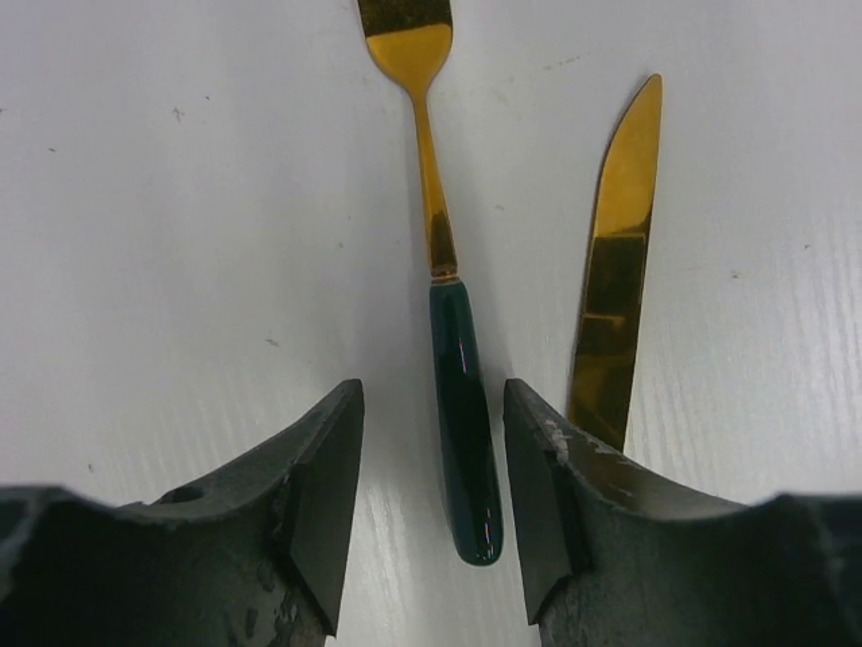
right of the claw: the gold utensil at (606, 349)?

Yes

